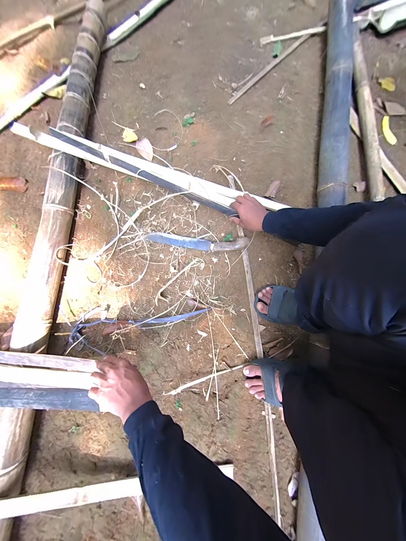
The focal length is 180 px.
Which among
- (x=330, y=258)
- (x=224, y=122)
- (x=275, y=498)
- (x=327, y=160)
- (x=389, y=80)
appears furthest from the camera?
(x=389, y=80)

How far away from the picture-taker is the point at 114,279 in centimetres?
61.2

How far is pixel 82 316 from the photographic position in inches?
22.78

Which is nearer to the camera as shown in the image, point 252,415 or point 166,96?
point 252,415

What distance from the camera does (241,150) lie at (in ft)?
2.48

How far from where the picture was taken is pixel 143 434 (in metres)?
0.28

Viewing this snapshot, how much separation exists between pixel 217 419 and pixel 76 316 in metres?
0.54

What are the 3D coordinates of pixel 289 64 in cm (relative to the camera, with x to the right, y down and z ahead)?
(42.3, -100.6, 88.2)

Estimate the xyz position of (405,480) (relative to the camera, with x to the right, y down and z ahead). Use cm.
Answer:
(16.4, 17.0, 14.7)

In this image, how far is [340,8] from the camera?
2.761 feet

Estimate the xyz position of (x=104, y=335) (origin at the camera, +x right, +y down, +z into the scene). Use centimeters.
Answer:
(-31.1, 20.6, 57.0)

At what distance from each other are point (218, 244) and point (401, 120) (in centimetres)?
106.4

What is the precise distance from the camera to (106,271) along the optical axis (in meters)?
0.62

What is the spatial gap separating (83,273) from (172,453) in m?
0.57

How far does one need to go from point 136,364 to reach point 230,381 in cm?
30.0

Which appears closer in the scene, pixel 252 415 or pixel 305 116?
pixel 252 415

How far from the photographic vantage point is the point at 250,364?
56.1 cm

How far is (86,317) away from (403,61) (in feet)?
6.24

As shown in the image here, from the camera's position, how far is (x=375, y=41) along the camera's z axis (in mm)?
964

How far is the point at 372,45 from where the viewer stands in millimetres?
954

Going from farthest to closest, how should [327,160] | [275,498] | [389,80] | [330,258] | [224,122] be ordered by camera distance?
[389,80]
[224,122]
[327,160]
[275,498]
[330,258]

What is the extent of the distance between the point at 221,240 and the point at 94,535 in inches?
35.43

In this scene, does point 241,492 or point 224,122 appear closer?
point 241,492
